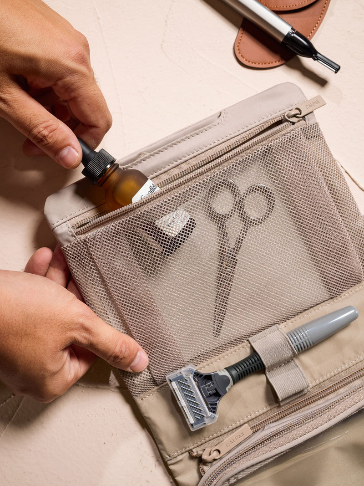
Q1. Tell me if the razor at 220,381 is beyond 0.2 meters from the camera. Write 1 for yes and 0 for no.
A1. 1

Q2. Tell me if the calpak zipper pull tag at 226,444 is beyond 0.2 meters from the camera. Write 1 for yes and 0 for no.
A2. 1

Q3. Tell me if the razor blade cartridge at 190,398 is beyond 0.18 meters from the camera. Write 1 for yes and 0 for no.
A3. 1

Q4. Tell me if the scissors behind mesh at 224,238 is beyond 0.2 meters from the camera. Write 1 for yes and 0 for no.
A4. 1

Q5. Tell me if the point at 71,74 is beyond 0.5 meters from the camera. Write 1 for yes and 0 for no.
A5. 0

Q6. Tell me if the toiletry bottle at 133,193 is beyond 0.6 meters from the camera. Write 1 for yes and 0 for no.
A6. 0

